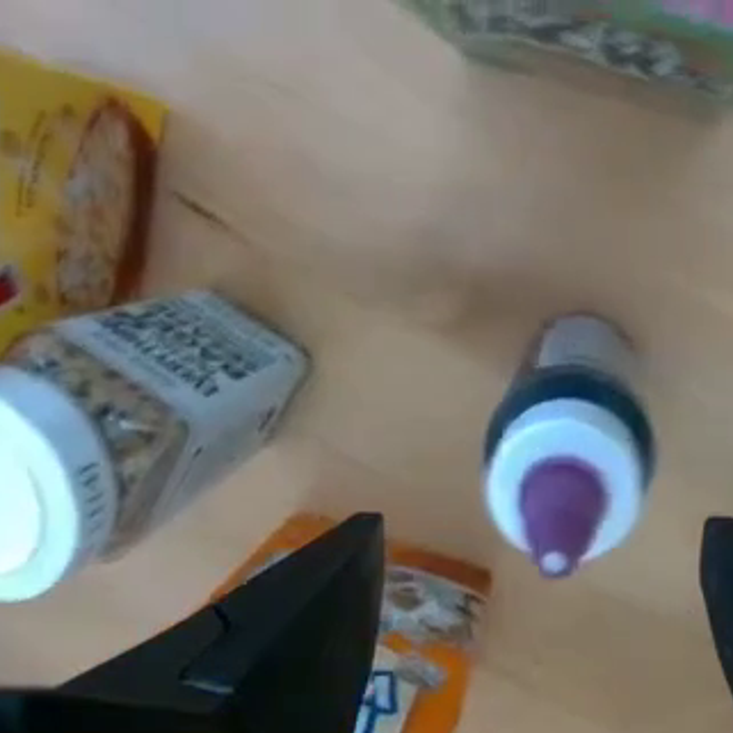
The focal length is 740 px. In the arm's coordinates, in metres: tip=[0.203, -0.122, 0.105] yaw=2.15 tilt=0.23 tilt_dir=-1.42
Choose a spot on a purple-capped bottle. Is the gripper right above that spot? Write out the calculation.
Purple-capped bottle: at (569, 435)
Going straight down, the gripper lands at: (551, 510)
Error right in the image: about 0.002 m
Error up in the image: about 0.011 m
Image right, in the arm's axes = (cos(yaw), sin(yaw)) = (cos(2.15), sin(2.15)) = (-0.547, 0.837)
Image up, in the arm's axes = (-sin(yaw), cos(yaw)) = (-0.837, -0.547)
Move = error right * image right + error up * image up = 0.002 * (-0.547, 0.837) + 0.011 * (-0.837, -0.547) = (-0.010, -0.004) m
New position = tip + move = (0.203, -0.122) + (-0.010, -0.004) = (0.193, -0.126) m
Distance to move = sqrt((-0.010)^2 + (-0.004)^2) = 0.011 m
Lined up (within 0.02 m)? 0.011 < 0.02, so yes
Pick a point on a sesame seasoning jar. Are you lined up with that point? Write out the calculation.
Sesame seasoning jar: at (42, 455)
Going straight down, the gripper lands at: (551, 510)
Error right in the image: about -0.092 m
Error up in the image: about 0.006 m
Image right, in the arm's axes = (cos(yaw), sin(yaw)) = (cos(2.15), sin(2.15)) = (-0.547, 0.837)
Image up, in the arm's axes = (-sin(yaw), cos(yaw)) = (-0.837, -0.547)
Move = error right * image right + error up * image up = -0.092 * (-0.547, 0.837) + 0.006 * (-0.837, -0.547) = (0.045, -0.080) m
New position = tip + move = (0.203, -0.122) + (0.045, -0.080) = (0.248, -0.202) m
Distance to move = sqrt(0.045^2 + (-0.080)^2) = 0.092 m
Lined up (within 0.02 m)? 0.092 >= 0.02, so no
